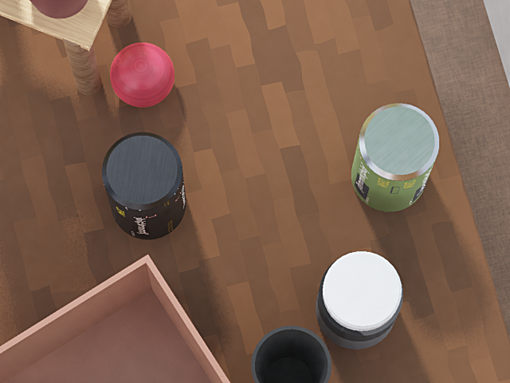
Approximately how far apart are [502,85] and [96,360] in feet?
3.85

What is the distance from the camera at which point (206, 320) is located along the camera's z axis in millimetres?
1665

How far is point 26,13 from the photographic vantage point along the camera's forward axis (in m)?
1.58

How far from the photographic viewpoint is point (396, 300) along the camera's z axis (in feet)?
5.15

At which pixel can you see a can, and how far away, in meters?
(145,185), 1.567 meters

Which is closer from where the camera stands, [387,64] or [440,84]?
[387,64]

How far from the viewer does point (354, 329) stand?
1576 mm

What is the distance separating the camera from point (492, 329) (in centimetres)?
166.5

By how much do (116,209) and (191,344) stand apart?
12.9 cm

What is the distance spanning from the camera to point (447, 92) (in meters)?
2.68

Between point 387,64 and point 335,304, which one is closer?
point 335,304

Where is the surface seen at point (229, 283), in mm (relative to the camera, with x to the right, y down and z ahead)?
(-23, 80, 1672)

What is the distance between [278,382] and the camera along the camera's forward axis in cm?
164.8

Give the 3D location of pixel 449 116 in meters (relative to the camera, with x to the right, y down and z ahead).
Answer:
(0.271, -0.103, 2.671)

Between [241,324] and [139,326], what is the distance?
88 mm

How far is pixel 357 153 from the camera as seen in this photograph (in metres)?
1.61

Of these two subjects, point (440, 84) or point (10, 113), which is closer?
point (10, 113)

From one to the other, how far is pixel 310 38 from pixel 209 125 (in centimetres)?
12.1
